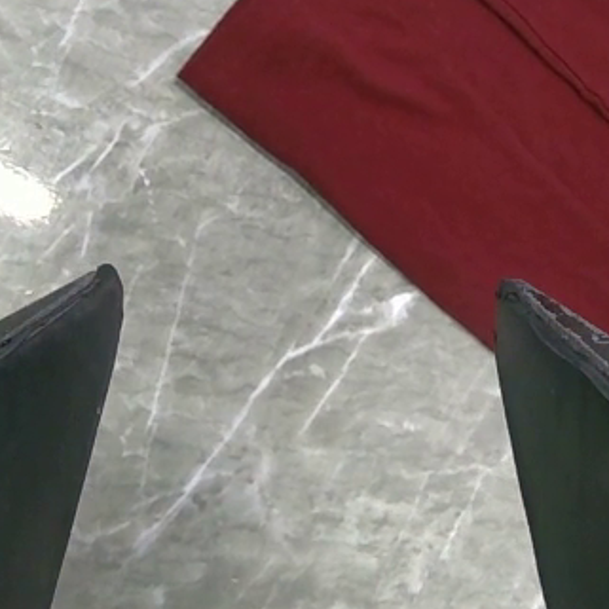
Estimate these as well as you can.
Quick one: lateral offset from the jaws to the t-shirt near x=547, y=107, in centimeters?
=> 12.8cm right
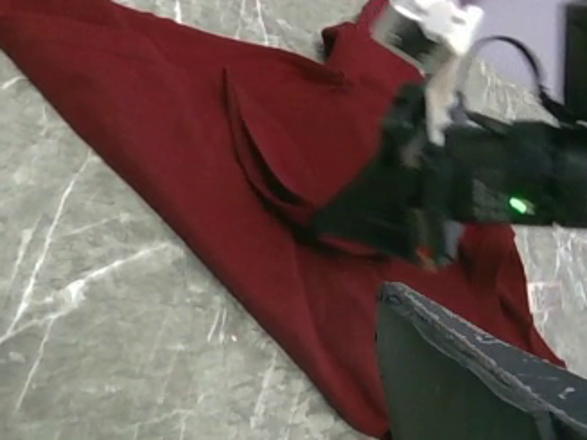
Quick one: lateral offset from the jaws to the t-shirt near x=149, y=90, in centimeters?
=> 3.4cm left
